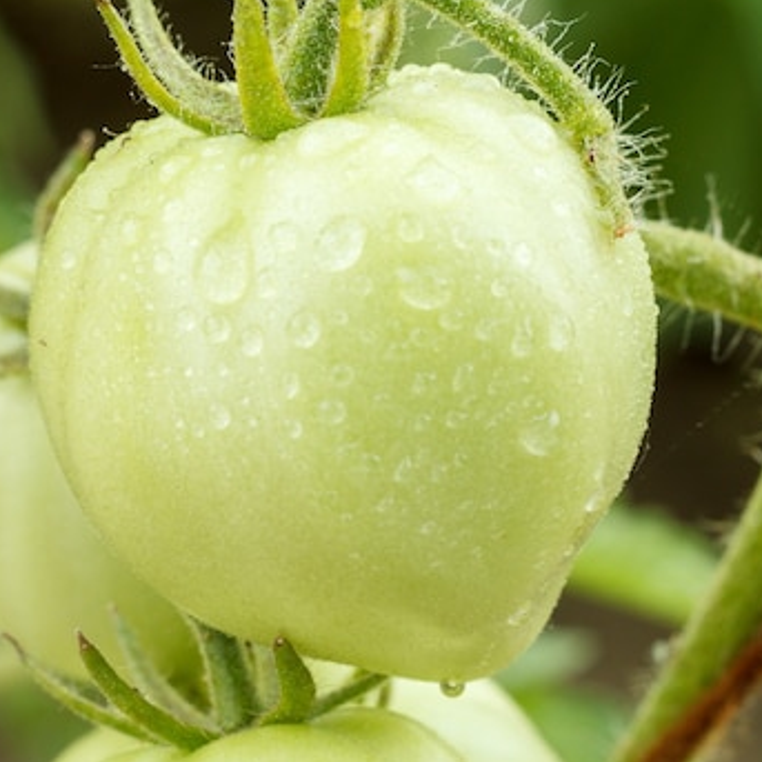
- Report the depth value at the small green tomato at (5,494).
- about 379 mm
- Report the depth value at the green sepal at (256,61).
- about 305 mm
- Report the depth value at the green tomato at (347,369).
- about 297 mm
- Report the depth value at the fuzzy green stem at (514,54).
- about 310 mm
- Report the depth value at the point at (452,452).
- about 299 mm
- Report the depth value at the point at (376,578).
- about 304 mm
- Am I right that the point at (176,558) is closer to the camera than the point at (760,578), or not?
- yes
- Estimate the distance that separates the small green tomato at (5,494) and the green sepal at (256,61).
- about 93 mm
